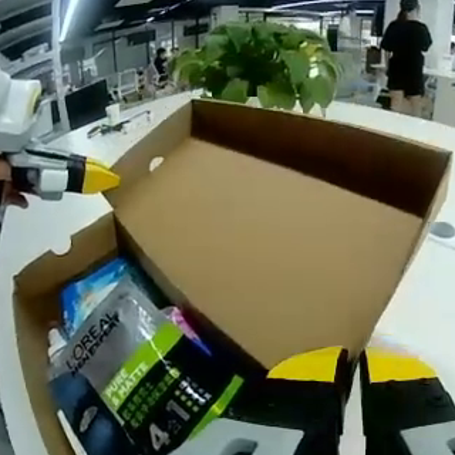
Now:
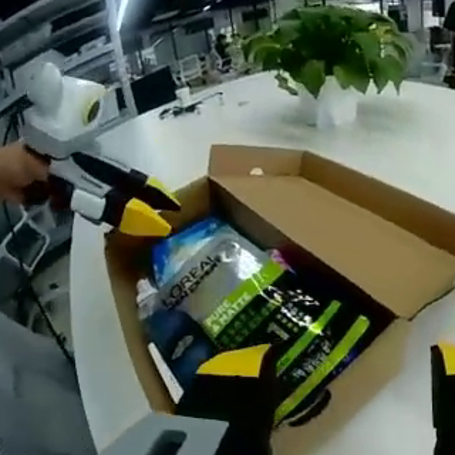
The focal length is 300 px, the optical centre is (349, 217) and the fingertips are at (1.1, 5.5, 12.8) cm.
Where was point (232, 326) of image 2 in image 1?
[132, 401]
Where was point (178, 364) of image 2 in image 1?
[86, 438]
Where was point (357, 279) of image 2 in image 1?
[259, 347]
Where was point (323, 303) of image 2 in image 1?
[224, 378]
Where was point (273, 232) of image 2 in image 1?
[172, 286]
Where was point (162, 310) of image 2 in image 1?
[66, 373]
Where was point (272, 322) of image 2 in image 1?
[170, 398]
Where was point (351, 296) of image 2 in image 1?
[253, 370]
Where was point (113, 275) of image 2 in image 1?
[20, 326]
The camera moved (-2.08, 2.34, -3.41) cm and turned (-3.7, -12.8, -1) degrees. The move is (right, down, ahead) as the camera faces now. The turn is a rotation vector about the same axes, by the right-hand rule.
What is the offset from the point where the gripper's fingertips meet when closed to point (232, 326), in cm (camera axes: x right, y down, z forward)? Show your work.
In image 1: (132, 401)
Lens distortion: too large to triangulate
Estimated depth ~ 18.3 cm
Right of the camera ~ -7.9 cm
Down from the camera ~ 7.4 cm
Offset = (right, down, depth) - fingertips = (-7.9, 7.4, 18.3) - (1.1, 5.5, 12.8) = (-9.0, 1.9, 5.5) cm
Is that point where the fingertips would close? no
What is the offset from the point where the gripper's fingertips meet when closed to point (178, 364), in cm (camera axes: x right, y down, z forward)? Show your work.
In image 1: (86, 438)
Lens distortion: too large to triangulate
Estimated depth ~ 16.4 cm
Right of the camera ~ -11.8 cm
Down from the camera ~ 10.2 cm
Offset = (right, down, depth) - fingertips = (-11.8, 10.2, 16.4) - (1.1, 5.5, 12.8) = (-12.9, 4.7, 3.6) cm
Is that point where the fingertips would close? no
